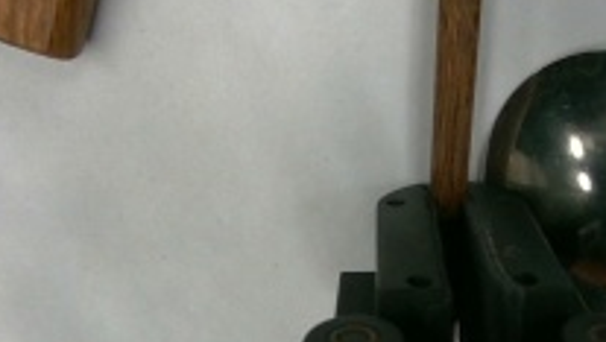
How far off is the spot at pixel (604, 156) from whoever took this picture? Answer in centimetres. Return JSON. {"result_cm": 8.3}
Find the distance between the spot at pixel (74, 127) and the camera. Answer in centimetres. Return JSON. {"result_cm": 11.0}
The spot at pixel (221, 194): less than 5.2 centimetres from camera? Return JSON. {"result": false}
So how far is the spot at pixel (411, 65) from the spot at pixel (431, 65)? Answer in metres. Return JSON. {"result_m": 0.003}
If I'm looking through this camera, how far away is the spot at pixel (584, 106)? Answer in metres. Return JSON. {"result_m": 0.089}
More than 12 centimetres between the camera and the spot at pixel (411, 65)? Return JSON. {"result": false}
